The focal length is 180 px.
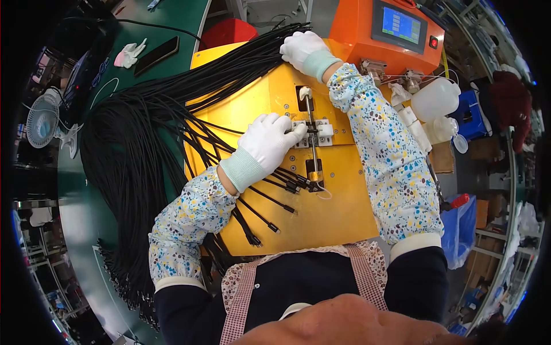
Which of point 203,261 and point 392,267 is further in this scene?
point 203,261

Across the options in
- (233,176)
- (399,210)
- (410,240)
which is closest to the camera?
(410,240)

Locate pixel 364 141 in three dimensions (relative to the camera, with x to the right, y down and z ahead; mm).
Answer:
(135, -56, 258)

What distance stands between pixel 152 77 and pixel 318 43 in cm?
40.9

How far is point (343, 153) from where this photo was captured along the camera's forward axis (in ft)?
1.07

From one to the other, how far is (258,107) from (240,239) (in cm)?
25.4

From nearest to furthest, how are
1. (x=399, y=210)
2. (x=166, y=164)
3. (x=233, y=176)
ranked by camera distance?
1. (x=399, y=210)
2. (x=233, y=176)
3. (x=166, y=164)

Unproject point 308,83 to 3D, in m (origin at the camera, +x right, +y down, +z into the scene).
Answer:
(0.057, -0.194, 0.331)

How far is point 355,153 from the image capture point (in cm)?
32.6

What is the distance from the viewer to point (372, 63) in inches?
10.27

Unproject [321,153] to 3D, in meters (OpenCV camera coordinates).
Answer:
(0.076, -0.043, 0.322)

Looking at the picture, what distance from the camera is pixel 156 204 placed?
292 mm

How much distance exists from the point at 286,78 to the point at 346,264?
362 millimetres

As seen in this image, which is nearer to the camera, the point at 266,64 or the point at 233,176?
the point at 233,176

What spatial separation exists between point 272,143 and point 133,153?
0.32 metres

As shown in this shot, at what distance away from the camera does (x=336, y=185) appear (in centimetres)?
32.0

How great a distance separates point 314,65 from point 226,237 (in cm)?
34.7

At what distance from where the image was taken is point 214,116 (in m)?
0.32

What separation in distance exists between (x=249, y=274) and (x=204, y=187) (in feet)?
0.51

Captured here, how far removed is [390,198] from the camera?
21.7 centimetres

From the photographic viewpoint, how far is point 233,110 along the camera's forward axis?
0.32m

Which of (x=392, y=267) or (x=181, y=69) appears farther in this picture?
(x=181, y=69)

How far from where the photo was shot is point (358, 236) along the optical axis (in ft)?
1.06
